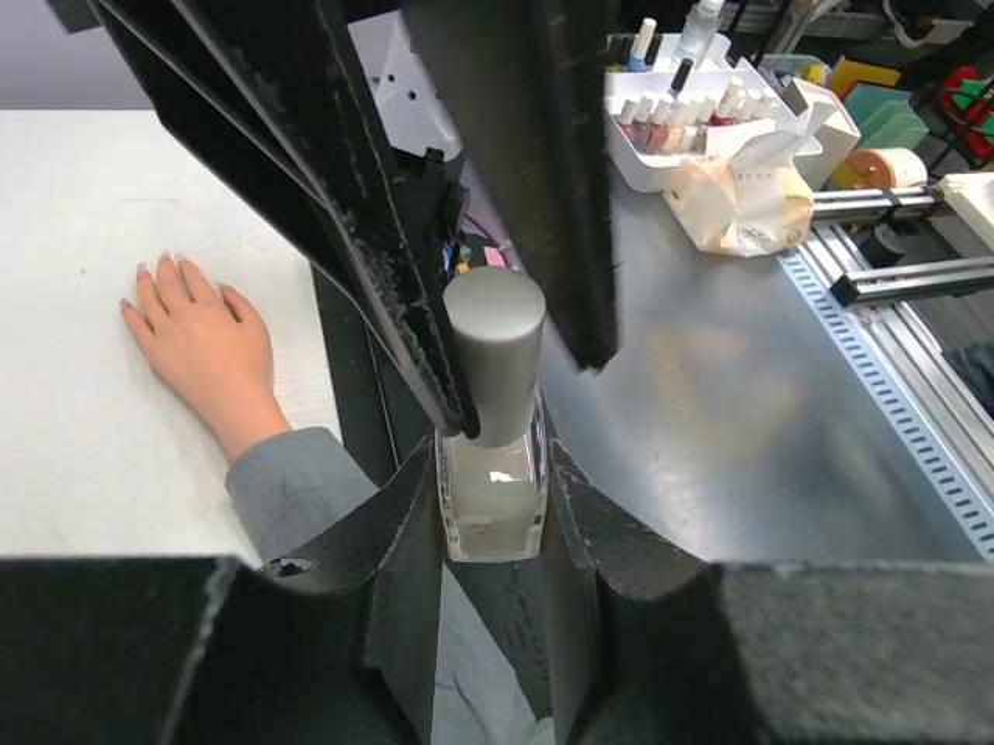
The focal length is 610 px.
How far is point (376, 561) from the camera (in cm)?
7.8
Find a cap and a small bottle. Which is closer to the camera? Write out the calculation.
Cap: pixel (494, 306), depth: about 9.3 cm
Small bottle: pixel (702, 24), depth: about 76.4 cm
Comparison: 9.3 < 76.4
Closer to the camera: cap
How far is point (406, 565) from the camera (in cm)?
7.9
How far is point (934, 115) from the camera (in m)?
2.64
